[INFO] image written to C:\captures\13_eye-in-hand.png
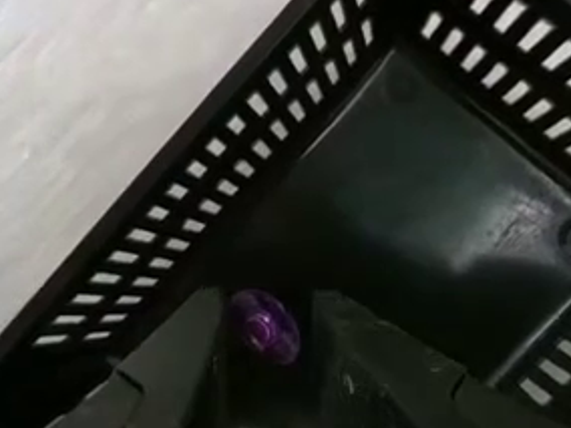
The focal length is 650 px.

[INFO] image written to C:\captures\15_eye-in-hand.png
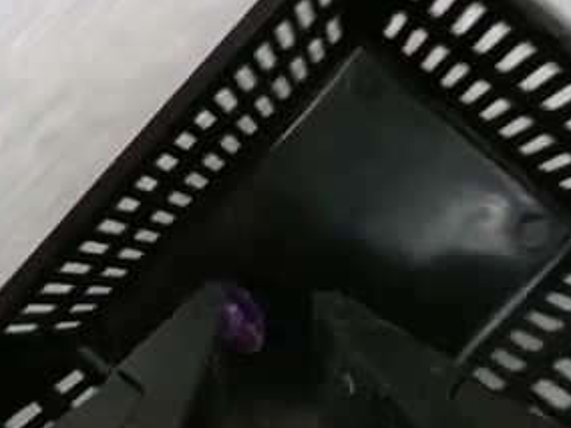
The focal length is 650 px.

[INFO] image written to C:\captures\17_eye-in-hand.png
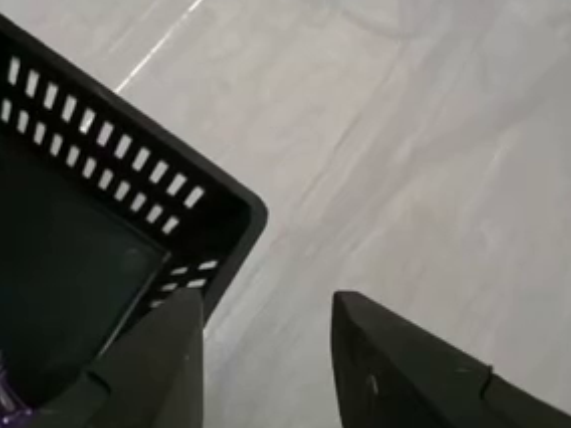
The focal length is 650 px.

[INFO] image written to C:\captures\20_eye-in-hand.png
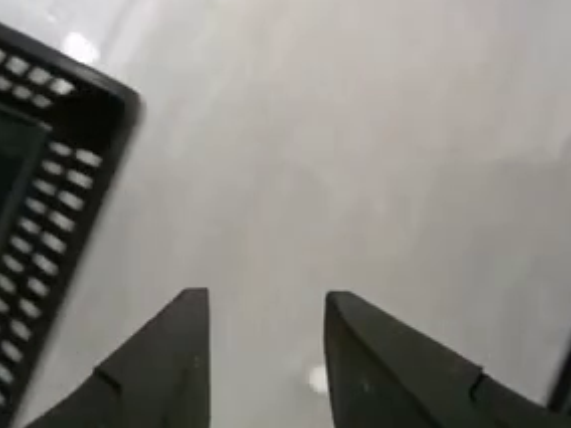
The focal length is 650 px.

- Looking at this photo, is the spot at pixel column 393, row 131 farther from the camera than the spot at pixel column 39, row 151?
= yes
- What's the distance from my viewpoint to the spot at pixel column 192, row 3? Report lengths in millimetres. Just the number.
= 242
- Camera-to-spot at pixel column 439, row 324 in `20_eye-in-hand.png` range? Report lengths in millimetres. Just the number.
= 332
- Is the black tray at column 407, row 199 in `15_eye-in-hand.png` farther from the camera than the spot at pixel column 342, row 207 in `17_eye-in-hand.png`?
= no
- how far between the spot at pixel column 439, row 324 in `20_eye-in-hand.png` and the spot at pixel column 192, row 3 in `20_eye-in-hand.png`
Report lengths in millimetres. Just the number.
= 195
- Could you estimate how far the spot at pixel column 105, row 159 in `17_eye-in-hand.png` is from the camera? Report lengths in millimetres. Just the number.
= 209
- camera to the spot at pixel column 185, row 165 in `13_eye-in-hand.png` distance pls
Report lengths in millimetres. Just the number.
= 144
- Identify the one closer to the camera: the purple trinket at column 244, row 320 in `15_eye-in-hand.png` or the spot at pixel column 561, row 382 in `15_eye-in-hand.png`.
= spot at pixel column 561, row 382 in `15_eye-in-hand.png`
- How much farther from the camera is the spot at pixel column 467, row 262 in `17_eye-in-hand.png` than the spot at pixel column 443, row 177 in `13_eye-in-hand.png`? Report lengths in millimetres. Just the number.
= 102
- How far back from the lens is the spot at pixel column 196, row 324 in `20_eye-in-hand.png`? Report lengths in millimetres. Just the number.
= 90
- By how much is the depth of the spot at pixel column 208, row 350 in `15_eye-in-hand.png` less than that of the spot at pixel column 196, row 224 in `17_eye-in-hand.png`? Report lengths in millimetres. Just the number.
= 133
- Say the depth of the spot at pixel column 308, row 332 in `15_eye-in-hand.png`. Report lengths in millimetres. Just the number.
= 190
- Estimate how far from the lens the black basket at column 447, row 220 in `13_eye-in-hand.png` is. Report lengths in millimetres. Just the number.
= 184
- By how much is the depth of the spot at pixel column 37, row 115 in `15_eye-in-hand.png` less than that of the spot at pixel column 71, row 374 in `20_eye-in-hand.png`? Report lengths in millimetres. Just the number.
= 44
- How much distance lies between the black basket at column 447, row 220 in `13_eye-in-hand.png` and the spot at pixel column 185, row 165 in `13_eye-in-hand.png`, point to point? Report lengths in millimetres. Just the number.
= 78
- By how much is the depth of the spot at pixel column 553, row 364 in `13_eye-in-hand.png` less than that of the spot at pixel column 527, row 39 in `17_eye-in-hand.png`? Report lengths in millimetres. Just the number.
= 160
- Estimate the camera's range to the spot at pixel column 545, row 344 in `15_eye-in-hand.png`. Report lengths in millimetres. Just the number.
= 167
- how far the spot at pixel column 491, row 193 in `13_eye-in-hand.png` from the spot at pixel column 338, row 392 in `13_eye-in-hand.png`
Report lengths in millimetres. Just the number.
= 105
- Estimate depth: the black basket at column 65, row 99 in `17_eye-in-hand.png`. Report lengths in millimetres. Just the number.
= 194
